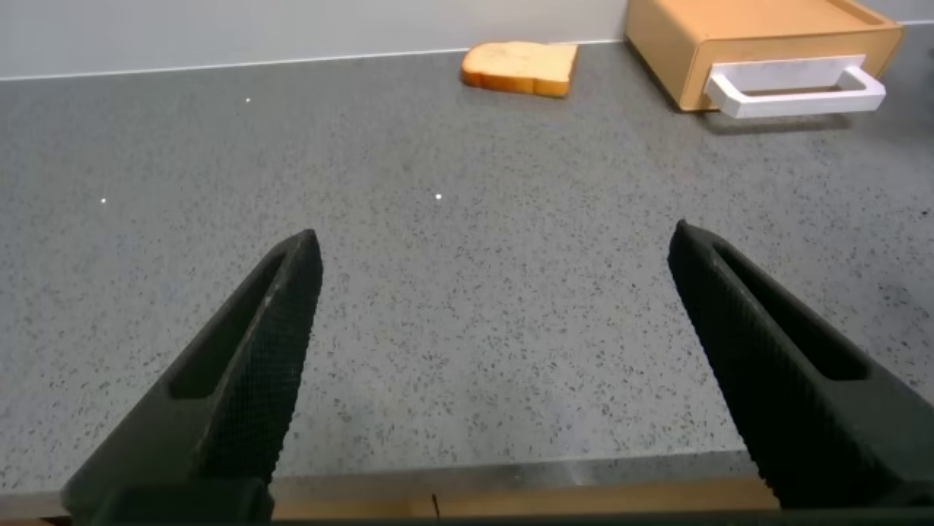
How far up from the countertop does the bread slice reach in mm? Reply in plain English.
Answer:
I'd say 21 mm.
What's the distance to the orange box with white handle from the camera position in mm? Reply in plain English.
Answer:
Somewhere near 455 mm.
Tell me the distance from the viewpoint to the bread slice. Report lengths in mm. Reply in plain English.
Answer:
Looks like 550 mm.
